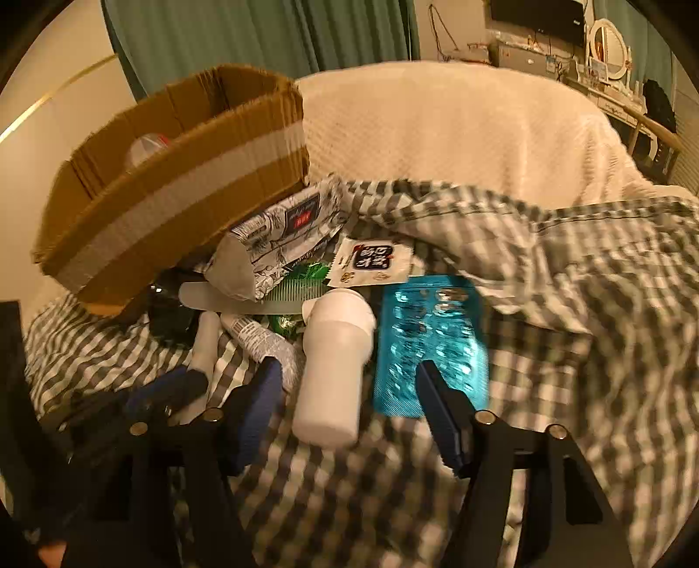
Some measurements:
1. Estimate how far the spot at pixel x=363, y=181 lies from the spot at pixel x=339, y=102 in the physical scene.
About 171 mm apart.
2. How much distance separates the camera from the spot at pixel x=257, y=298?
Around 176 mm.
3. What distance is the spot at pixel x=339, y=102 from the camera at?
Approximately 322 mm.
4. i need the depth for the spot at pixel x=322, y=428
Its depth is about 113 mm.
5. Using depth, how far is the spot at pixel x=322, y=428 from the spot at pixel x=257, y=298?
My estimate is 100 mm.
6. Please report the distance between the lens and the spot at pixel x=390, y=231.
Estimated at 226 mm.
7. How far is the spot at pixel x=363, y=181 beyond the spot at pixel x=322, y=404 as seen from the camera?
152 mm.
